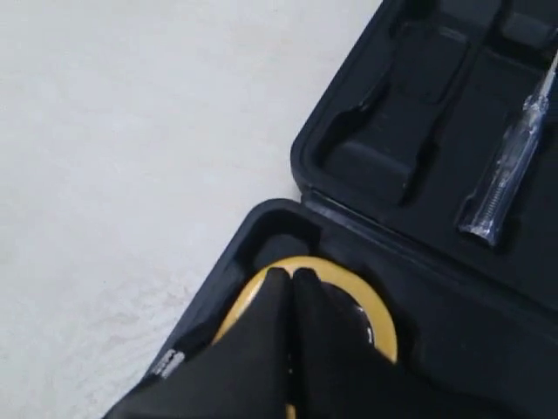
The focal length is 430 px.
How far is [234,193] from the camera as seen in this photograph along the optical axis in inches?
8.01

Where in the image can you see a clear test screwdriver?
(510,170)

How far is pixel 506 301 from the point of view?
153 mm

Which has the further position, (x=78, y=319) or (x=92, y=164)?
(x=92, y=164)

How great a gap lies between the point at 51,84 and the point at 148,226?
0.103m

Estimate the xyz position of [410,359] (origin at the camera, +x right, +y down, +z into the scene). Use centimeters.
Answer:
(4.5, 5.7, 14.7)

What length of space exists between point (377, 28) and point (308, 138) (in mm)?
69

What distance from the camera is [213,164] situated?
21.0 cm

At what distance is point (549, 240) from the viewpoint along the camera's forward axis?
0.536 ft

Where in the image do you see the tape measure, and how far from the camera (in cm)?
(379, 318), 15.0 cm

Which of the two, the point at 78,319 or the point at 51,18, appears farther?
the point at 51,18

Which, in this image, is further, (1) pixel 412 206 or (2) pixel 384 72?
(2) pixel 384 72

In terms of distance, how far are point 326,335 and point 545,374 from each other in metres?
0.108

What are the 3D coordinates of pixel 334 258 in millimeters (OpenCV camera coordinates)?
(21, 25, 160)

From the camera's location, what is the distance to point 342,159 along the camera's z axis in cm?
20.1

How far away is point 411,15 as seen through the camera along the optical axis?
0.716 ft

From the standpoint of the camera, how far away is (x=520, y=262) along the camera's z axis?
0.159 metres

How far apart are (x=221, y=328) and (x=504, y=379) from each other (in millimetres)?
97

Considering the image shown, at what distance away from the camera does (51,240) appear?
20.0 cm
